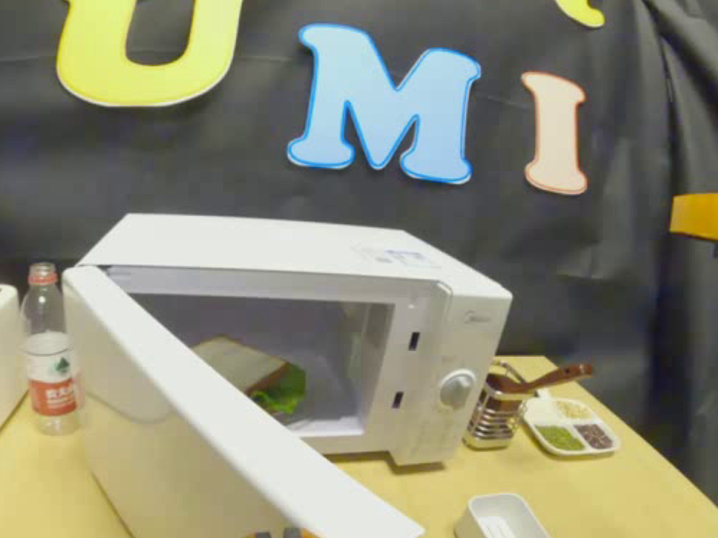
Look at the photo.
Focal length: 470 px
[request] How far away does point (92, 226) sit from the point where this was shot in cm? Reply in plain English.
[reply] The distance between the lens and point (92, 226) is 65 centimetres.
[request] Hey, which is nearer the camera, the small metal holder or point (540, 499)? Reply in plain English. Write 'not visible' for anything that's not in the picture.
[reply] Between the small metal holder and point (540, 499), the one that comes first in depth is point (540, 499).
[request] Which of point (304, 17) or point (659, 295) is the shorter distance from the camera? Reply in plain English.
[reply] Between point (304, 17) and point (659, 295), the one more in the foreground is point (304, 17).
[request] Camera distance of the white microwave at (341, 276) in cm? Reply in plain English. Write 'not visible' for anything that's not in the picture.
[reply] From the viewpoint of this photo, the white microwave at (341, 276) is 44 centimetres away.
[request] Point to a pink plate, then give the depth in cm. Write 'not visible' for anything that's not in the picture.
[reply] not visible
